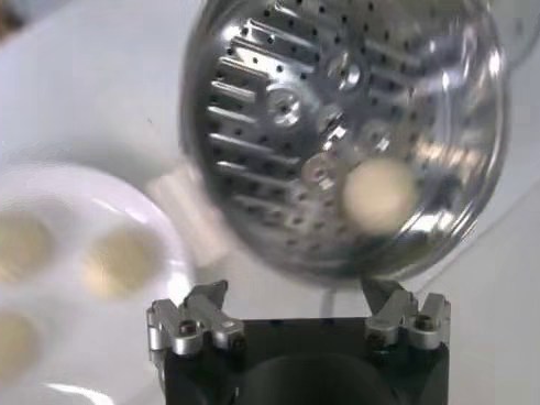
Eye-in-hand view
camera to the spot at pixel (234, 342) distance pls
Use millimeters.

149

Are the camera and the spot at pixel (6, 215) separated by more than 1000 millimetres?

no

Find the real distance, not the image one, between the spot at pixel (340, 383) and the spot at pixel (6, 215). Use millimeters.

456

Could you figure out which of the spot at pixel (19, 337) and the spot at pixel (502, 105) is farther away?

spot at pixel (19, 337)

What's the range from the camera to the spot at pixel (340, 383)? Use millimeters.

125

How far away does the spot at pixel (326, 94) sit from the point where this was shot? Use millimeters.

363

Give me the range from the camera to the spot at pixel (364, 154). Use millimeters.

374

